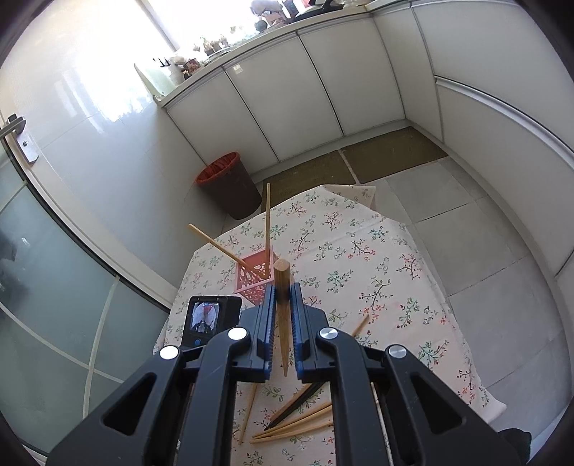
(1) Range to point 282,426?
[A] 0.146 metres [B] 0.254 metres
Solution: [B] 0.254 metres
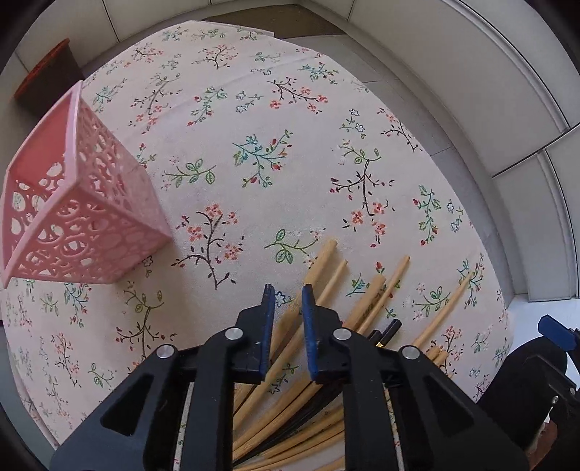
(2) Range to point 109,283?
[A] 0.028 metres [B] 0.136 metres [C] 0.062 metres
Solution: [B] 0.136 metres
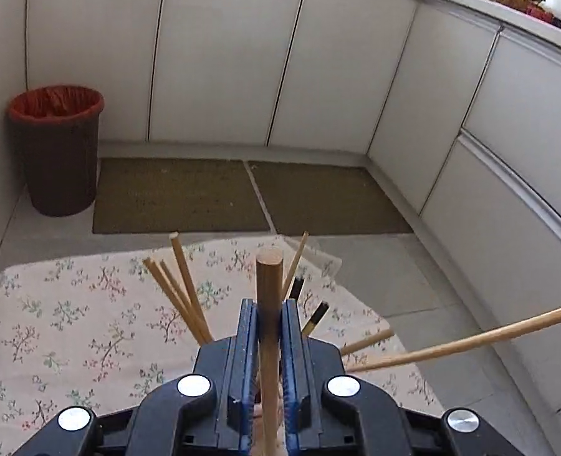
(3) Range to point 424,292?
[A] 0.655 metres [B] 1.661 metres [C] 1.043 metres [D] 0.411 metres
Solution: [C] 1.043 metres
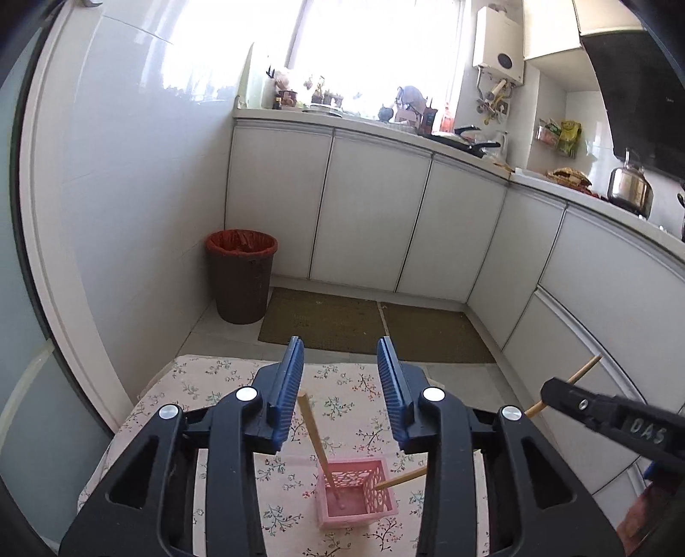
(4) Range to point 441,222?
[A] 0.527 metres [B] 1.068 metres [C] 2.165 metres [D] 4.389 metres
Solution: [B] 1.068 metres
